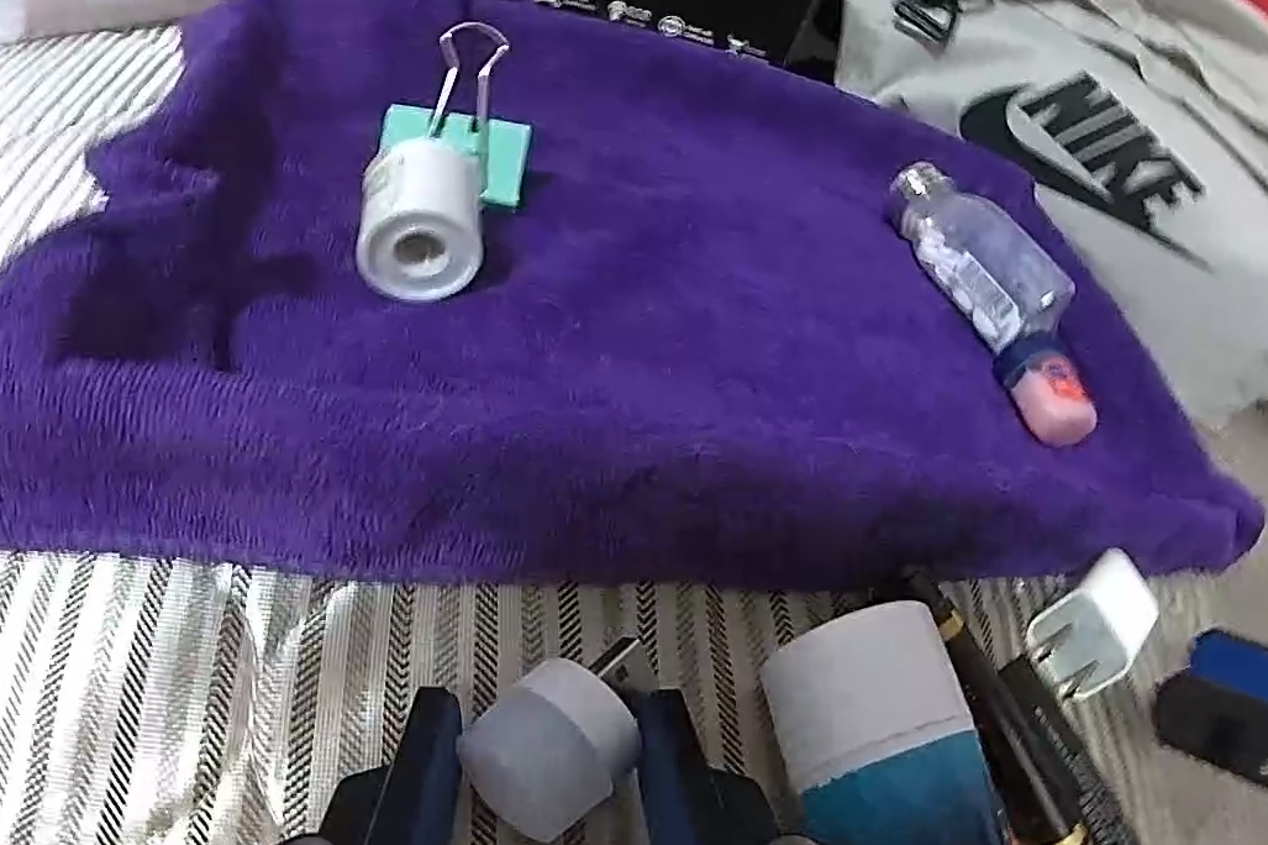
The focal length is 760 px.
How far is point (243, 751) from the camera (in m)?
0.116
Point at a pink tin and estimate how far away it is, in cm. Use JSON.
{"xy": [1052, 395], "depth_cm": 20.7}
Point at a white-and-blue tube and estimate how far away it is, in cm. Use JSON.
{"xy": [878, 750], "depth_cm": 10.8}
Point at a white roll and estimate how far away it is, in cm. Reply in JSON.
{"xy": [421, 231], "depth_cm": 16.0}
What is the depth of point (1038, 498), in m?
0.147
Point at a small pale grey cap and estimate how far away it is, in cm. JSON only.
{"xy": [547, 750], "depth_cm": 10.6}
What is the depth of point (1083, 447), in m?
0.222
